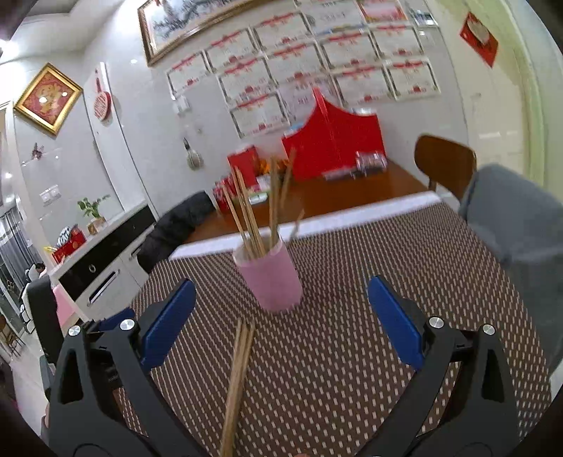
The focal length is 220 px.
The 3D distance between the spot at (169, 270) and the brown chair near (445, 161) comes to 999 mm.
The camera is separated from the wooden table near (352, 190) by 668 mm.
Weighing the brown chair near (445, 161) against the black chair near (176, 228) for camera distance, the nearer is the brown chair.
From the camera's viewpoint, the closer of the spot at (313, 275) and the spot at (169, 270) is the spot at (313, 275).
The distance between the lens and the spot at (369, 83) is 836 mm.
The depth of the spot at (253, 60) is 866 mm.
